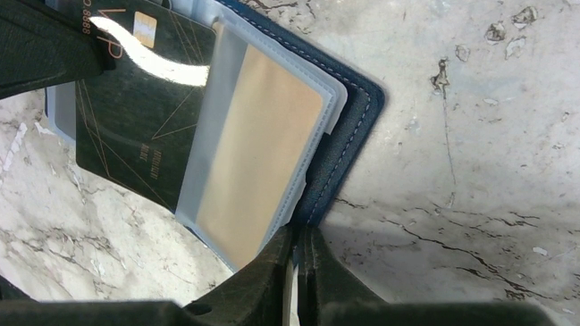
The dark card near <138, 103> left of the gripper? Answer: yes
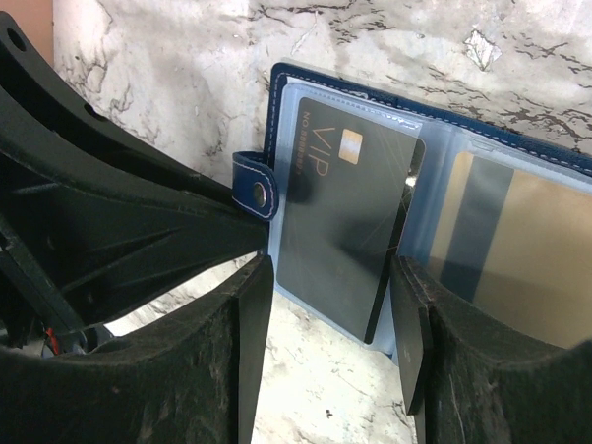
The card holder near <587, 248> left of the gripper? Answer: no
